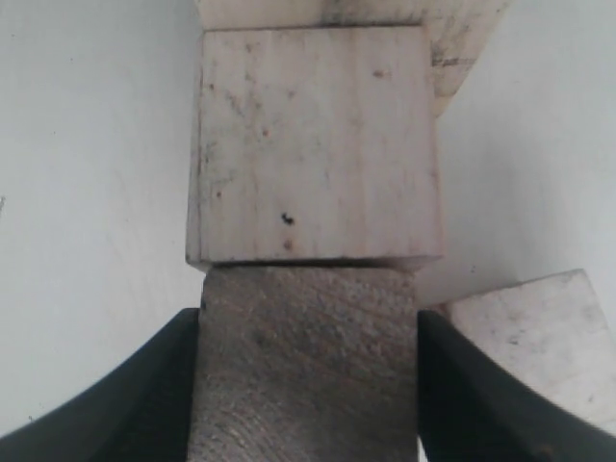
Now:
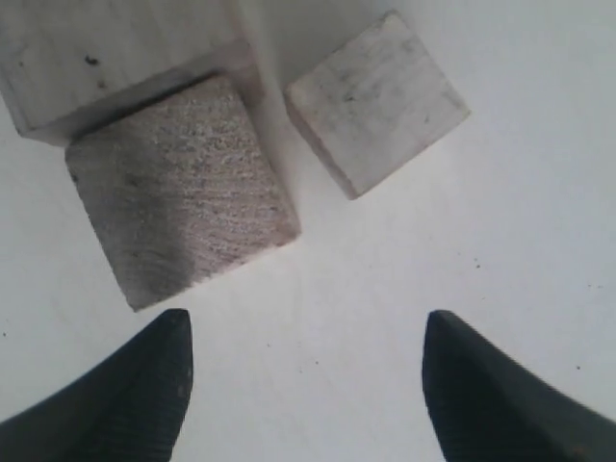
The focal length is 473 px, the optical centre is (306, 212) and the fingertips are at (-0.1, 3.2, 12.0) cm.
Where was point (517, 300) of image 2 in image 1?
out of view
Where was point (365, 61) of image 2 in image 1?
[541, 309]
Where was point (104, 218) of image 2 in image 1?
[210, 366]
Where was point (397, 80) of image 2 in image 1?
[570, 343]
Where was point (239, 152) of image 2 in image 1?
[392, 368]
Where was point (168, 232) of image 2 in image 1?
[271, 420]
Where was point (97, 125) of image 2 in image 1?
[254, 263]
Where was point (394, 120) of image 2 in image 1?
[555, 385]
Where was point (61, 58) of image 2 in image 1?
[259, 204]
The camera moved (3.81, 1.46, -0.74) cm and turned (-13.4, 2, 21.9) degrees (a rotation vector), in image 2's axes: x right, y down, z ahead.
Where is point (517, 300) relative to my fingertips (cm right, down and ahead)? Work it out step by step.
Match in image 1: out of view, so can't triangulate
Depth ≈ 17.0 cm
Right of the camera = (x - centre x) * depth / focal length = (517 - 306) * 17.0 / 473 = 7.6 cm
Down from the camera = (y - centre y) * depth / focal length = (300 - 212) * 17.0 / 473 = 3.2 cm
Offset = (right, down, depth) - fingertips = (7.6, 3.2, 17.0) - (-0.1, 3.2, 12.0) = (7.7, 0.0, 5.0) cm
Between the fingers? no
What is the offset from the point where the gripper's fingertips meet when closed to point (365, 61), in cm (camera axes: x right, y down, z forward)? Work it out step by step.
Match in image 1: (541, 309)
Lens distortion: small
With the camera's turn undone = (541, 309) rotated by (13.4, -2, -21.9) degrees = (519, 109)
Disparity in x = 519 - 365 = 154 px
Pixels from centre = 519 - 306 = 213 px
Depth = (focal length * move right - pixels from centre * move ahead) / disparity = (473 * 3.81 - 213 * (-0.74)) / 154 = (1802.13 - (-157.62)) / 154 = 1959.75 / 154 = 12.7 cm
Right of the camera = (x - centre x) * depth / focal length = (365 - 306) * 12.7 / 473 = 1.6 cm
Down from the camera = (y - centre y) * depth / focal length = (61 - 212) * 12.7 / 473 = -4.1 cm
Offset = (right, down, depth) - fingertips = (1.6, -4.1, 12.7) - (-0.1, 3.2, 12.0) = (1.7, -7.3, 0.7) cm
Between the fingers? no
